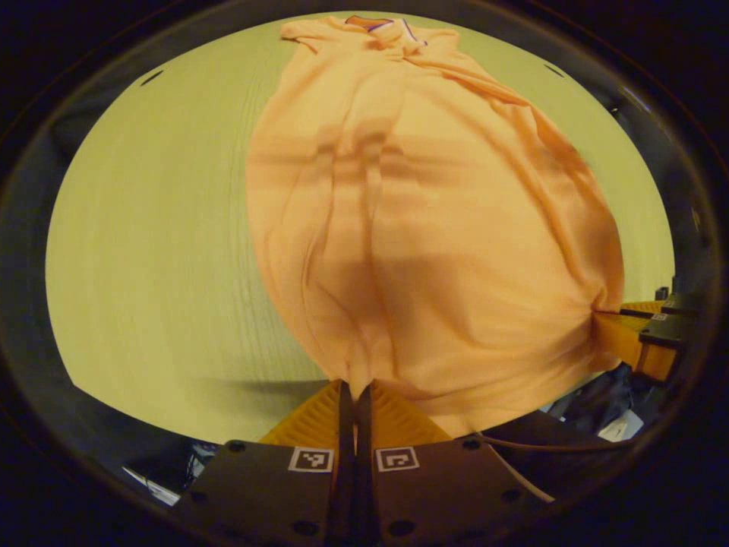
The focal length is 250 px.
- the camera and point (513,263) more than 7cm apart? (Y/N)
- Y.
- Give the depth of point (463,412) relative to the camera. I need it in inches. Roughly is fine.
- 6in.
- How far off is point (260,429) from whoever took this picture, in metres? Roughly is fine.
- 0.15m.
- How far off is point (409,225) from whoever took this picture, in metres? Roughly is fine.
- 0.14m.
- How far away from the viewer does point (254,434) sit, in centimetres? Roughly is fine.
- 15cm.
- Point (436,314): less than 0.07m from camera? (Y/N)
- N.
